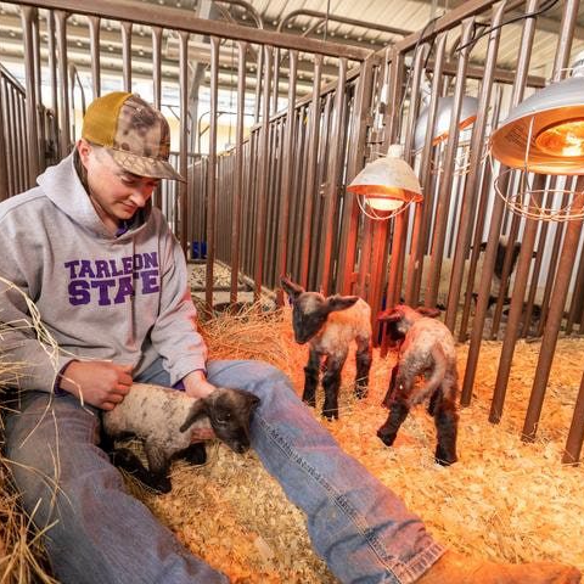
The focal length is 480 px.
Prompt: Which object, the metal lamp reflector at 582,128 or the metal pen bar at 448,177, has more distance to the camera? Reply in plain English.
Response: I'd go with the metal pen bar.

Prompt: Could you tell me whether the spotted lamb at 427,364 would fit into a gap 20 cm wide? (yes/no)
Response: yes

Prompt: Depth of the spotted lamb at 427,364 from the viewer? Reply in plain English.
Response: 109.7 cm from the camera.

Prompt: Taking depth into account, what's the distance between the camouflage cap at 130,134 and the metal lamp reflector at 582,128? Reply in plain English.
Response: The distance is about 84.3 cm.

Prompt: For the log: distance between the gray hoodie at 83,284 and the spotted lamb at 427,364? Reply in plain English.
Response: About 79.9 cm, straight-line.

